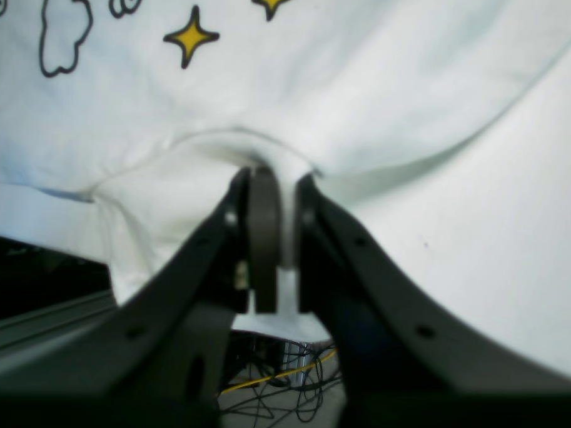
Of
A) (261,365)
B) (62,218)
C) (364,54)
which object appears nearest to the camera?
(364,54)

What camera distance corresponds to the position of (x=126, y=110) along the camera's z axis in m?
0.161

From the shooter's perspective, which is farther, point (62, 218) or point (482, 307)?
point (62, 218)

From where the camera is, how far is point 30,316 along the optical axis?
0.258 m

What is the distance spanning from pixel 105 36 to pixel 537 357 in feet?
0.785

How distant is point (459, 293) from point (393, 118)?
3.03 inches

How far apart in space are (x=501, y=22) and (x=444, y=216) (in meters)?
0.069

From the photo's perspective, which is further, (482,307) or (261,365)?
(261,365)

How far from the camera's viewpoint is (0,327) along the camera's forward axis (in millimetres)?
240

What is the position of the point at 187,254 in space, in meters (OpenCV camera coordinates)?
(-0.023, 0.009, 0.079)

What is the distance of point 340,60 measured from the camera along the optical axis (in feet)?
0.400

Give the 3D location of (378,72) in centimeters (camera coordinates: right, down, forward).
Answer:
(3.2, -4.9, 11.9)

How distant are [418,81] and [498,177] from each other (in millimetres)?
49

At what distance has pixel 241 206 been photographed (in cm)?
10.1

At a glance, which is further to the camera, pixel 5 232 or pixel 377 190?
pixel 5 232

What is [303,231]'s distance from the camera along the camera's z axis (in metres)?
0.096

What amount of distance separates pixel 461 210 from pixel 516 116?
1.47 inches

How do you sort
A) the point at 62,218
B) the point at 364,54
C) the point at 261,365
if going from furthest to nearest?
the point at 261,365 → the point at 62,218 → the point at 364,54

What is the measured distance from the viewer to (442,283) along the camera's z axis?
0.139 metres

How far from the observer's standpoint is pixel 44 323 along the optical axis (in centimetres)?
25.6

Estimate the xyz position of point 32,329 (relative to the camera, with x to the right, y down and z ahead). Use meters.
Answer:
(-0.183, 0.084, 0.246)

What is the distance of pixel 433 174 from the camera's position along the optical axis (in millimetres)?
128
